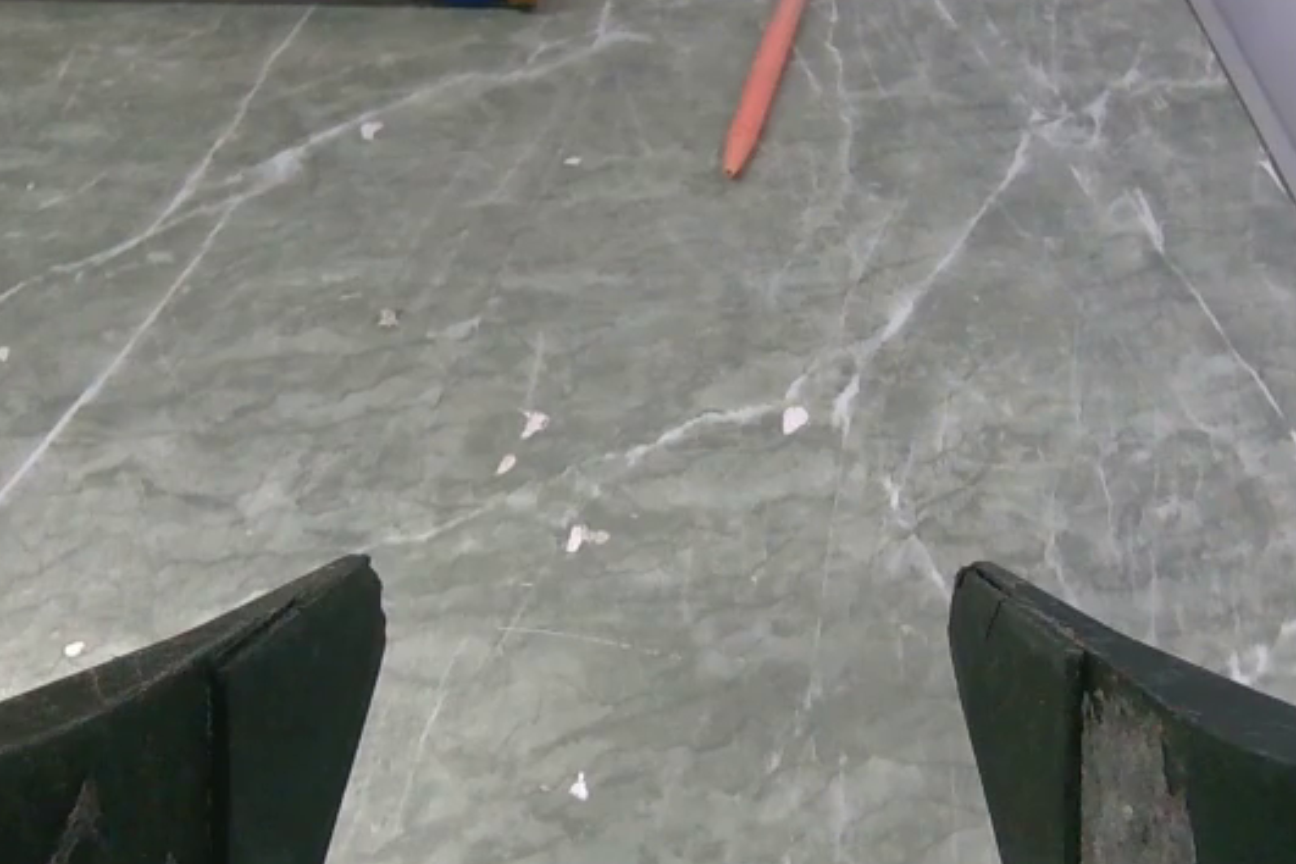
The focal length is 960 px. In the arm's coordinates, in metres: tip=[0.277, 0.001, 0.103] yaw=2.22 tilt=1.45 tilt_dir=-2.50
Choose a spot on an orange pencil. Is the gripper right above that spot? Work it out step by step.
Orange pencil: at (772, 54)
Spot straight below the gripper: (677, 753)
Gap right in the picture ≈ 0.033 m
Gap up in the picture ≈ 0.268 m
Picture right, in the arm's axes = (cos(yaw), sin(yaw)) = (cos(2.22), sin(2.22)) = (-0.605, 0.797)
Picture up, in the arm's axes = (-sin(yaw), cos(yaw)) = (-0.797, -0.605)
Move = gap right × picture right + gap up × picture up = 0.033 × (-0.605, 0.797) + 0.268 × (-0.797, -0.605) = (-0.234, -0.136) m
New position = tip + move = (0.277, 0.001) + (-0.234, -0.136) = (0.043, -0.135) m
Length of the move = √((-0.234)² + (-0.136)²) = 0.271 m
Lined up (within 0.02 m)? 0.271 ≥ 0.02, so no
